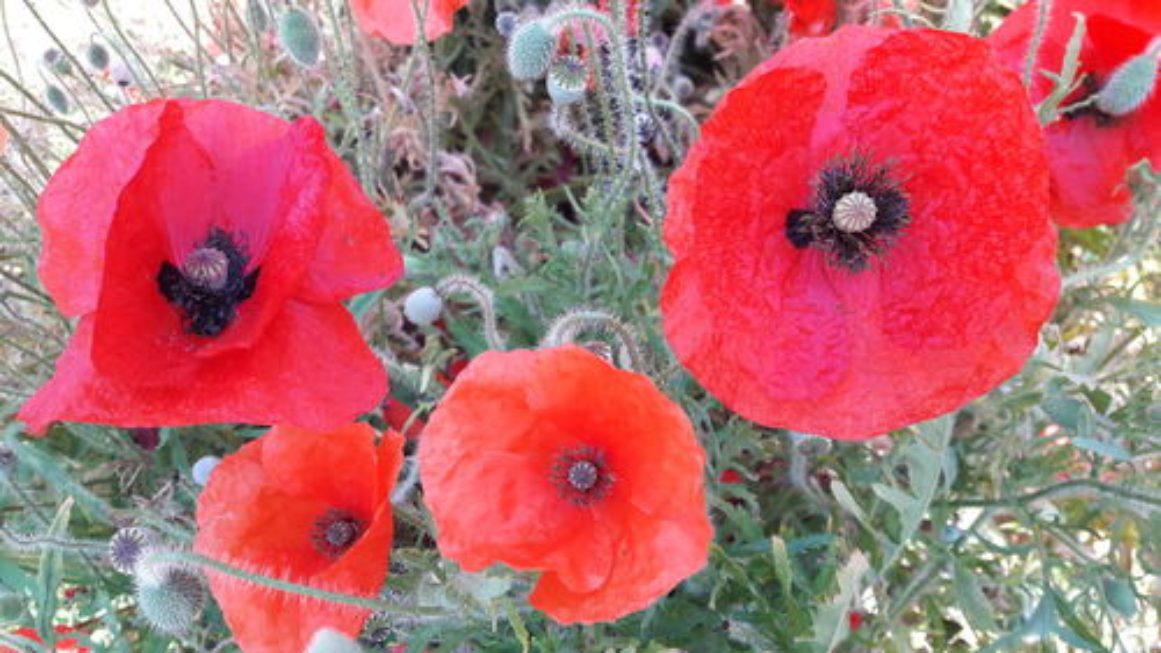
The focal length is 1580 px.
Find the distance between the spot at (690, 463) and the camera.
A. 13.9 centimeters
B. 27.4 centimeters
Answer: B
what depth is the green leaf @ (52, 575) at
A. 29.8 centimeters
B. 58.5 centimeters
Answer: A
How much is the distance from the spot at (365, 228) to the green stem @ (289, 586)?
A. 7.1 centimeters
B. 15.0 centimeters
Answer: A
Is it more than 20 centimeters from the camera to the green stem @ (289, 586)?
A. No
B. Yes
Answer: B
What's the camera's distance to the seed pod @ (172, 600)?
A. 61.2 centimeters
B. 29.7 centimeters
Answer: B
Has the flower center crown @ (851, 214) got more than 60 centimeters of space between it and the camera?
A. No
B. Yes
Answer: A
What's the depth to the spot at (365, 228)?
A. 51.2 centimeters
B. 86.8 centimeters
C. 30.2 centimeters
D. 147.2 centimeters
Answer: C
